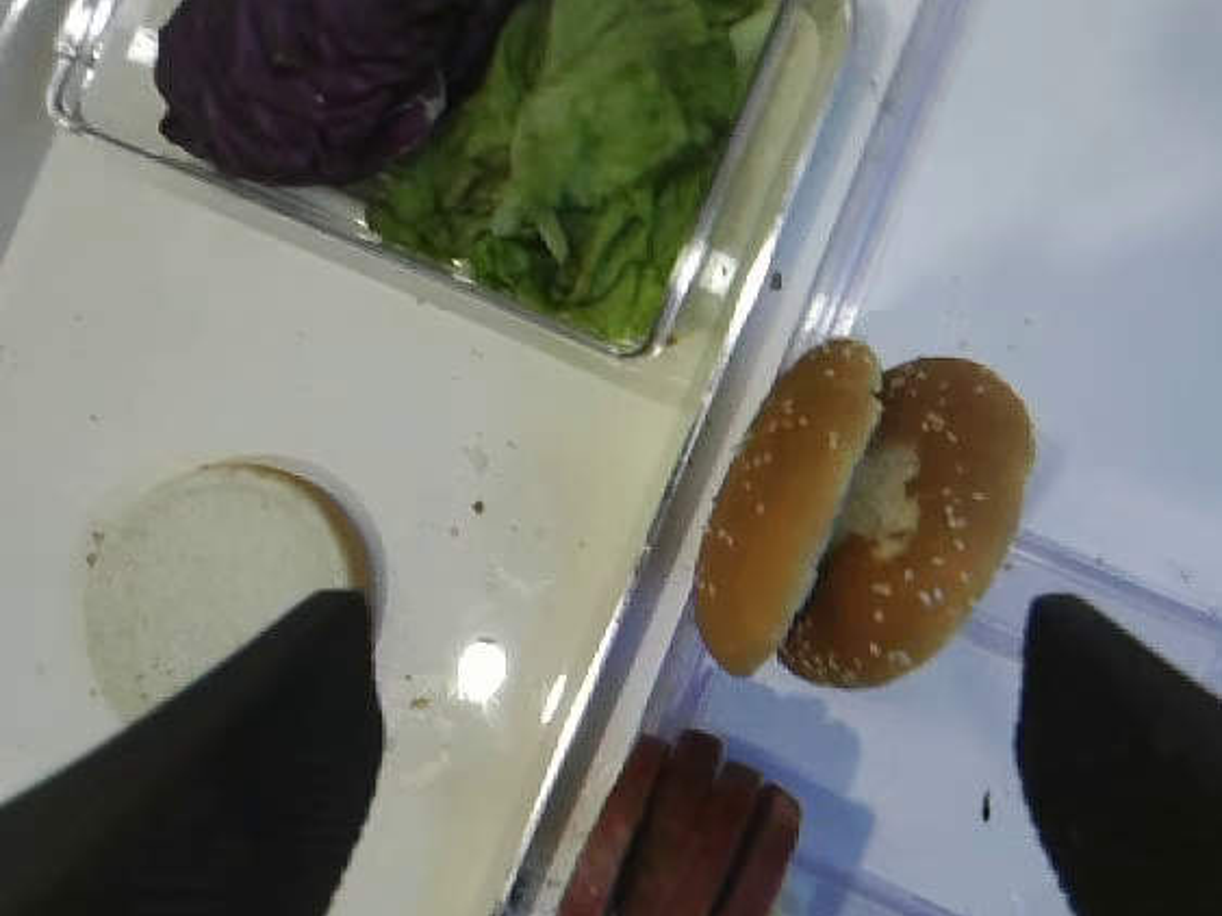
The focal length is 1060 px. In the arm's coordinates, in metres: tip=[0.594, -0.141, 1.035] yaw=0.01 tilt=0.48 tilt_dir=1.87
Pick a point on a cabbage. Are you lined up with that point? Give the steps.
Cabbage: pixel (335, 18)
Spot straight below the gripper: (774, 568)
Gap right in the image ≈ -0.128 m
Gap up in the image ≈ 0.149 m
Image right, in the arm's axes = (cos(yaw), sin(yaw)) = (cos(0.01), sin(0.01)) = (1.000, 0.010)
Image up, in the arm's axes = (-sin(yaw), cos(yaw)) = (-0.010, 1.000)
Move = gap right × image right + gap up × image up = -0.128 × (1.000, 0.010) + 0.149 × (-0.010, 1.000) = (-0.129, 0.148) m
Target = tip + move = (0.594, -0.141) + (-0.129, 0.148) = (0.465, 0.007) m
Length of the move = √((-0.129)² + 0.148²) = 0.196 m
Lined up (within 0.02 m)? 0.196 ≥ 0.02, so no
